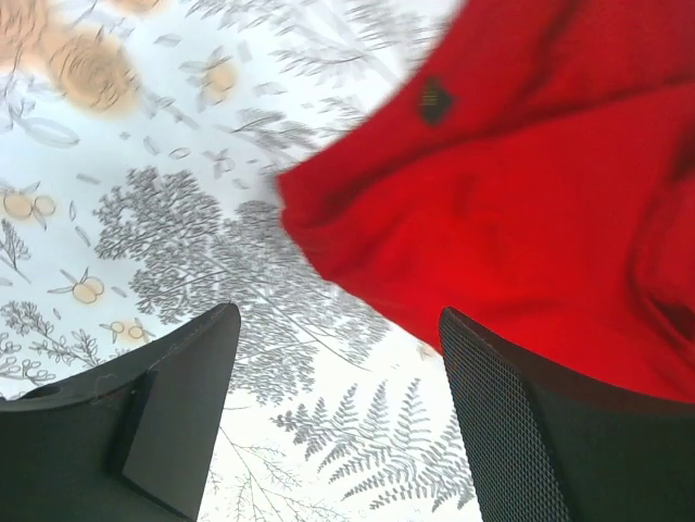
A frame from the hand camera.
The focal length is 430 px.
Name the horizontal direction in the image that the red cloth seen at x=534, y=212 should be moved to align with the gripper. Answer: left
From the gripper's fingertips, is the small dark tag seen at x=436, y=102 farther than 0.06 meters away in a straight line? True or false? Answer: true
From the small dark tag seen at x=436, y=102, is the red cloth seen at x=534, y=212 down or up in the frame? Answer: down
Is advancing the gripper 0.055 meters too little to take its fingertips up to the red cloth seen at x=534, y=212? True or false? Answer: true
